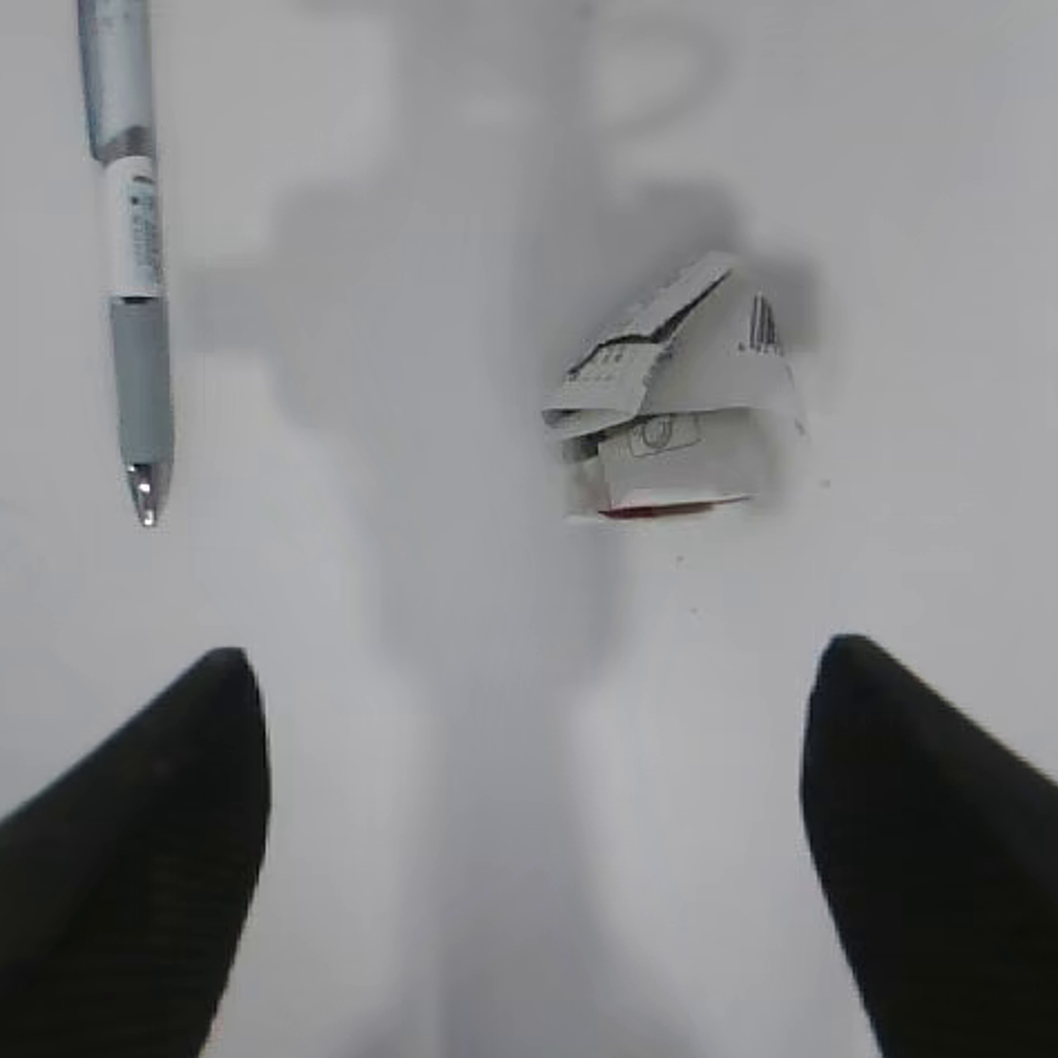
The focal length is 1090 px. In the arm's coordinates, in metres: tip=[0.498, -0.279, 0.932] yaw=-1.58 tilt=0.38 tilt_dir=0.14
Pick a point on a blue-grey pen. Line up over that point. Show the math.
Blue-grey pen: pixel (114, 45)
Where the gripper would land: (564, 569)
Gap right in the picture ~ -0.102 m
Gap up in the picture ~ 0.121 m
Picture right, in the arm's axes = (cos(yaw), sin(yaw)) = (cos(-1.58), sin(-1.58)) = (-0.009, -1.000)
Picture up, in the arm's axes = (-sin(yaw), cos(yaw)) = (1.000, -0.009)
Move = gap right * picture right + gap up * picture up = -0.102 * (-0.009, -1.000) + 0.121 * (1.000, -0.009) = (0.122, 0.101) m
Target = tip + move = (0.498, -0.279) + (0.122, 0.101) = (0.620, -0.178) m
Distance to move = sqrt(0.122**2 + 0.101**2) = 0.158 m
Lined up to begin with (within 0.02 m)? 0.158 >= 0.02, so no
